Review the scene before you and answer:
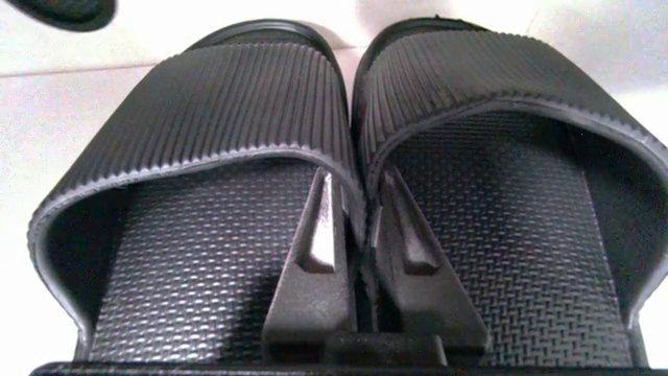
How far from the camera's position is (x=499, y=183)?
15.4cm

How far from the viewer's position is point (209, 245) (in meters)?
0.133

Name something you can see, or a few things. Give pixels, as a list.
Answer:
- black slippers (230, 125)

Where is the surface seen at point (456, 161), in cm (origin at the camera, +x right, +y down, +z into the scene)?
(5.7, -1.2, 15.7)

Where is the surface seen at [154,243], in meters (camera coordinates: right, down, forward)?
(-0.069, 0.022, 0.132)

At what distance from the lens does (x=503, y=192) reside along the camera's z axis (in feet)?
0.499

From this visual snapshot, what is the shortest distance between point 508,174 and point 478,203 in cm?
2.1

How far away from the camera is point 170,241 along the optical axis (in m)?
0.133

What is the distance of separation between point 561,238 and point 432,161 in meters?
0.061

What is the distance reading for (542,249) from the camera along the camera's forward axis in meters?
0.139

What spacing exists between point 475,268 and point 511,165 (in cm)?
5.5

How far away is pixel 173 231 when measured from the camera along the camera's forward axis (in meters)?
0.135

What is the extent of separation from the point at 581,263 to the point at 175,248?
160 mm

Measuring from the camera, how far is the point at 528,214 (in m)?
0.147

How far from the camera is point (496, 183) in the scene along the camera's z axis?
0.154 metres
